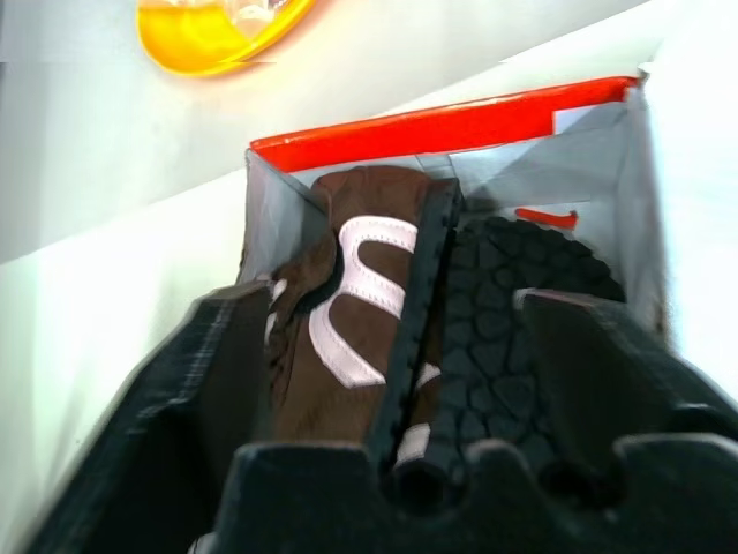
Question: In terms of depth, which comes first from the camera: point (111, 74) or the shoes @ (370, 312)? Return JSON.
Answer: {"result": "shoes @ (370, 312)"}

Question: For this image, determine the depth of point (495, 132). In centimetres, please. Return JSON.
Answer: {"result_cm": 15.5}

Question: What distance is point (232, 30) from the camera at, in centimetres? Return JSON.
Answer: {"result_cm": 31.7}

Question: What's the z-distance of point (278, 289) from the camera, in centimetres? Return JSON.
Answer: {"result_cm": 18.3}

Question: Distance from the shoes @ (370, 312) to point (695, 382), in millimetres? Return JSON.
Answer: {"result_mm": 112}

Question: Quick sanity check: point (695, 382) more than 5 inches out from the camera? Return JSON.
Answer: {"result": false}

